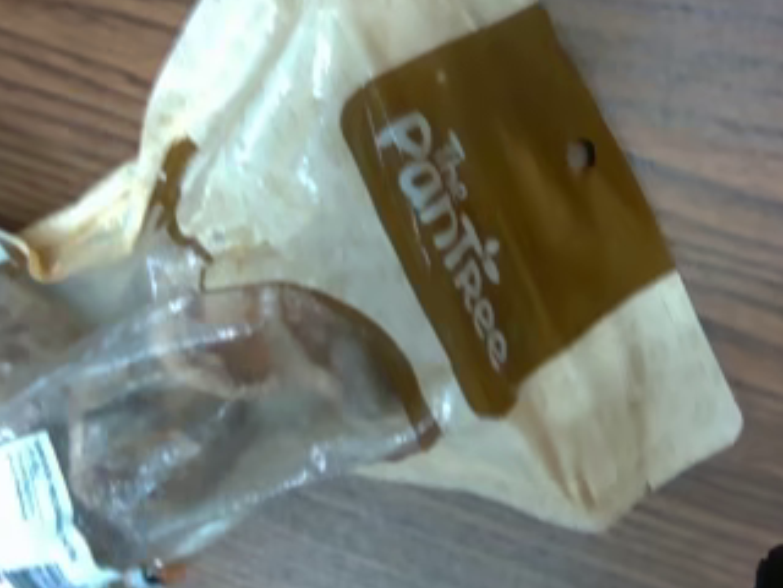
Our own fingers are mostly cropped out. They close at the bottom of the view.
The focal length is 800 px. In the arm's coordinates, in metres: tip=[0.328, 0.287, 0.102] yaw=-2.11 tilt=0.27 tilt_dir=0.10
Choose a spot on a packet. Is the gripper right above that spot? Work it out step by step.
Packet: pixel (358, 290)
Spot straight below the gripper: (430, 401)
Gap right in the image ≈ -0.016 m
Gap up in the image ≈ 0.021 m
Image right, in the arm's axes = (cos(yaw), sin(yaw)) = (cos(-2.11), sin(-2.11)) = (-0.513, -0.858)
Image up, in the arm's axes = (-sin(yaw), cos(yaw)) = (0.858, -0.513)
Move = gap right · image right + gap up · image up = -0.016 · (-0.513, -0.858) + 0.021 · (0.858, -0.513) = (0.026, 0.003) m
New position = tip + move = (0.328, 0.287) + (0.026, 0.003) = (0.354, 0.290) m
Length of the move = √(0.026² + 0.003²) = 0.026 m
Lined up (within 0.02 m)? 0.026 ≥ 0.02, so no
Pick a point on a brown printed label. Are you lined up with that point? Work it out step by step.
Brown printed label: pixel (510, 204)
Spot straight below the gripper: (430, 401)
Gap right in the image ≈ 0.014 m
Gap up in the image ≈ 0.037 m
Image right, in the arm's axes = (cos(yaw), sin(yaw)) = (cos(-2.11), sin(-2.11)) = (-0.513, -0.858)
Image up, in the arm's axes = (-sin(yaw), cos(yaw)) = (0.858, -0.513)
Move = gap right · image right + gap up · image up = 0.014 · (-0.513, -0.858) + 0.037 · (0.858, -0.513) = (0.025, -0.031) m
New position = tip + move = (0.328, 0.287) + (0.025, -0.031) = (0.353, 0.256) m
Length of the move = √(0.025² + (-0.031)²) = 0.040 m
Lined up (within 0.02 m)? 0.040 ≥ 0.02, so no
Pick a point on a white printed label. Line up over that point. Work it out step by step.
White printed label: pixel (3, 481)
Spot straight below the gripper: (430, 401)
Gap right in the image ≈ -0.107 m
Gap up in the image ≈ -0.032 m
Image right, in the arm's axes = (cos(yaw), sin(yaw)) = (cos(-2.11), sin(-2.11)) = (-0.513, -0.858)
Image up, in the arm's axes = (-sin(yaw), cos(yaw)) = (0.858, -0.513)
Move = gap right · image right + gap up · image up = -0.107 · (-0.513, -0.858) + (-0.032) · (0.858, -0.513) = (0.027, 0.108) m
New position = tip + move = (0.328, 0.287) + (0.027, 0.108) = (0.355, 0.395) m
Length of the move = √(0.027² + 0.108²) = 0.111 m
Lined up to begin with (within 0.02 m)? 0.111 ≥ 0.02, so no
